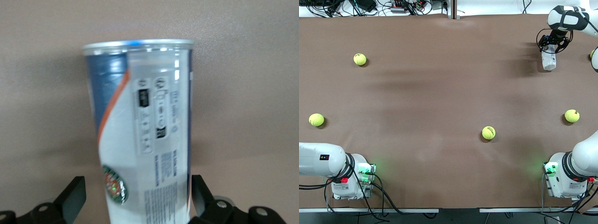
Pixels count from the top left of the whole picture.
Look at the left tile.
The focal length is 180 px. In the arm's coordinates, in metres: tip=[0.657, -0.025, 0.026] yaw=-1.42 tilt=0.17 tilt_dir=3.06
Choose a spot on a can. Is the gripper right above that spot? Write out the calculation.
Can: pixel (140, 126)
Going straight down, the gripper lands at: (138, 178)
Offset right in the image: about 0.007 m
Offset up in the image: about 0.064 m
Image right, in the arm's axes = (cos(yaw), sin(yaw)) = (cos(-1.42), sin(-1.42)) = (0.150, -0.989)
Image up, in the arm's axes = (-sin(yaw), cos(yaw)) = (0.989, 0.150)
Move = offset right * image right + offset up * image up = 0.007 * (0.150, -0.989) + 0.064 * (0.989, 0.150) = (0.064, 0.003) m
Target = tip + move = (0.657, -0.025) + (0.064, 0.003) = (0.721, -0.022) m
Length of the move = sqrt(0.064^2 + 0.003^2) = 0.064 m
Lined up (within 0.02 m)? 0.064 >= 0.02, so no
